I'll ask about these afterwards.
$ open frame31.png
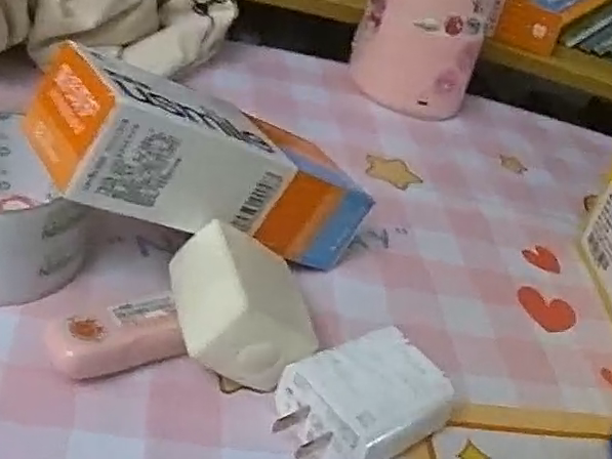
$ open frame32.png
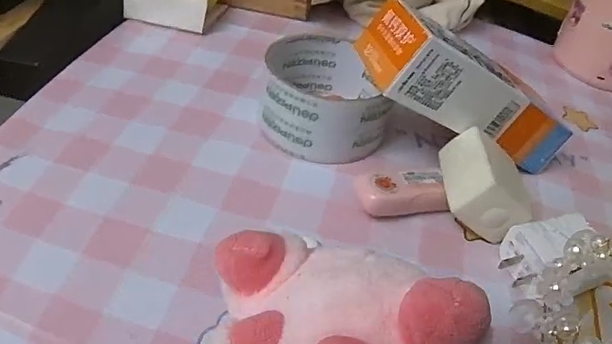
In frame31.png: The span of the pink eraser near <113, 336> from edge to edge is 0.024 meters.
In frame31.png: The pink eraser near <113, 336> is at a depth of 0.263 meters.
